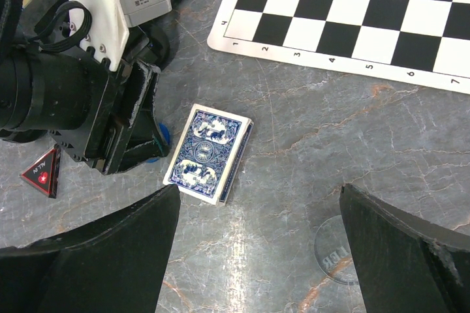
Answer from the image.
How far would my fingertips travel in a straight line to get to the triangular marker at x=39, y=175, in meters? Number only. 0.342
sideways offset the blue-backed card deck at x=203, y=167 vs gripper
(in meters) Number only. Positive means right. -0.056
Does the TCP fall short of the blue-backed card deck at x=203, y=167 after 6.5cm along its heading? Yes.
